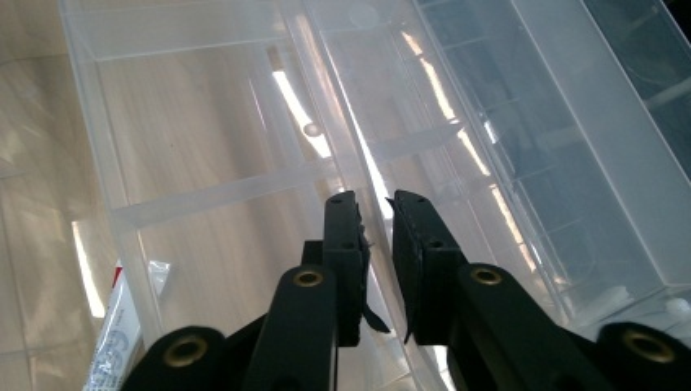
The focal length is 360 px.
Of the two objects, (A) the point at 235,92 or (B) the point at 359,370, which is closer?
(B) the point at 359,370

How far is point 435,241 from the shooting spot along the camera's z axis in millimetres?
80

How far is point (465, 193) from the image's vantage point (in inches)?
12.73

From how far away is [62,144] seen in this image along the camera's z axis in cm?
25.7

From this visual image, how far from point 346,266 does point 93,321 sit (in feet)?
0.77

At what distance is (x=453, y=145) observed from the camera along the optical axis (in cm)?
33.4

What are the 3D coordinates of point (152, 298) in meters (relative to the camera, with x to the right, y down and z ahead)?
(-0.133, 0.071, 0.243)

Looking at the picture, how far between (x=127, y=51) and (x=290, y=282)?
31.0cm

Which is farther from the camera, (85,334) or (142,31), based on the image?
(142,31)

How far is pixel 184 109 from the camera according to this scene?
288 mm

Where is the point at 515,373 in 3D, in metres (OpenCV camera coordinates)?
(0.024, 0.025, 0.049)

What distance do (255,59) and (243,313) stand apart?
217 mm

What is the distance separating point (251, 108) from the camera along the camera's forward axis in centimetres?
30.3

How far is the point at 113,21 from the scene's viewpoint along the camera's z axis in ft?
0.97

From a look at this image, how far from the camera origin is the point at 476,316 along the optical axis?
0.203 feet

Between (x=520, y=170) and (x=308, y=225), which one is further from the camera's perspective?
(x=520, y=170)

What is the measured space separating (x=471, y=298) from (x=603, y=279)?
0.34m

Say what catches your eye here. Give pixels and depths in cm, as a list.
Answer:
- white printed tube [123, 325]: 23.0 cm
- box [202, 129]: 28.7 cm
- lid [522, 139]: 34.6 cm
